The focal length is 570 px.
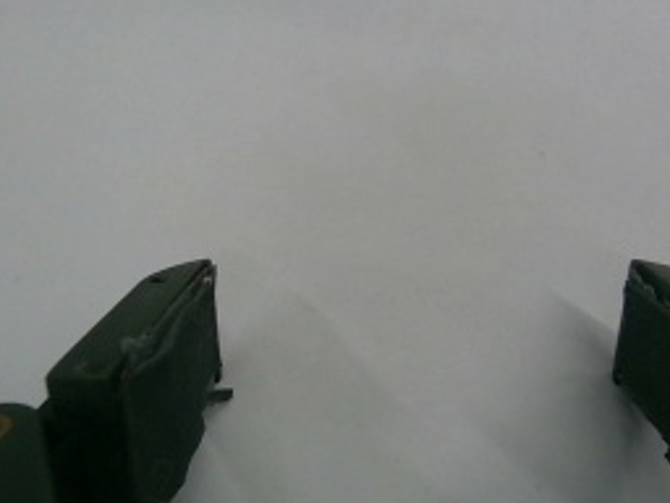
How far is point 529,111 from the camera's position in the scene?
5.49 inches

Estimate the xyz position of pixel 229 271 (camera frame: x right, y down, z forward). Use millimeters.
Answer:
(-22, 4, 122)

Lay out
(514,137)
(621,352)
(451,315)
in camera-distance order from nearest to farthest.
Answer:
(621,352), (451,315), (514,137)

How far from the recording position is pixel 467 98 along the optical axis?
0.467ft

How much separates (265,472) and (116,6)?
13.6cm

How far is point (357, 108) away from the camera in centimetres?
14.2

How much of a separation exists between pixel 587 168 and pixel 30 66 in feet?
0.474

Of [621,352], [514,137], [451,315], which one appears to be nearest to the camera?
[621,352]

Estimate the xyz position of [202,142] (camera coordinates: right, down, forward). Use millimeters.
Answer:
(-31, -26, 139)

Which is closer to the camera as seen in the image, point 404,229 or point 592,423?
point 592,423

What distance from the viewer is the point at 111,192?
13.3 centimetres

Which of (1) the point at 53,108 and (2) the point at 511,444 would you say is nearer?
(2) the point at 511,444

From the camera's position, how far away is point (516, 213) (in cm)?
12.5

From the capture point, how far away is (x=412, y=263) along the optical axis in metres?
0.121

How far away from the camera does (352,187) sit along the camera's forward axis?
5.15 inches

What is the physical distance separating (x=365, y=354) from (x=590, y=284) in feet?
0.163

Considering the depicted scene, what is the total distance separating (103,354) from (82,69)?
0.375 feet

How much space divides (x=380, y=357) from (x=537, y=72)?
3.45 inches

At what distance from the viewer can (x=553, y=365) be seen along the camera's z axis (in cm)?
10.9

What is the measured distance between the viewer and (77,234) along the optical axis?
0.128m

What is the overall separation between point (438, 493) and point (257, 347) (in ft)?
0.144

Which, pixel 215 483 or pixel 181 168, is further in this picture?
pixel 181 168

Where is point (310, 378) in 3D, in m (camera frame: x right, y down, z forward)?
(-0.005, 0.025, 0.110)
